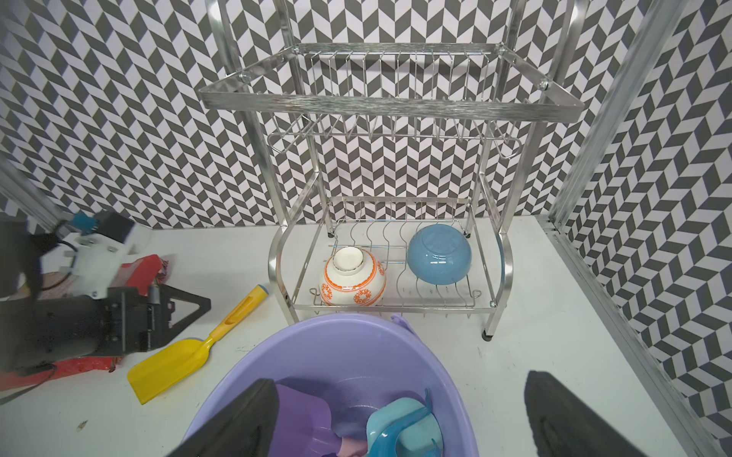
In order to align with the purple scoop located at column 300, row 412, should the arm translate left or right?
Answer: left
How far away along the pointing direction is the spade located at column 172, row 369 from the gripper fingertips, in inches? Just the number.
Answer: 7.6
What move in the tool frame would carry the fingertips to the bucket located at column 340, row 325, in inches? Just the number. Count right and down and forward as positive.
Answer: (-1.8, 3.7, 5.0)
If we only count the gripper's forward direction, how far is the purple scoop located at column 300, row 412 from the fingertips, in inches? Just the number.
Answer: 3.6
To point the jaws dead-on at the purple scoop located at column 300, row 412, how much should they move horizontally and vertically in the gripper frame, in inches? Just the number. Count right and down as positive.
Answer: (-3.4, 6.7)
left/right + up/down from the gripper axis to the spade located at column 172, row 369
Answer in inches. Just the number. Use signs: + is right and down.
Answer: (-12.6, 9.5)
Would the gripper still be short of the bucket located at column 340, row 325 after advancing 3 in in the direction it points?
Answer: Yes
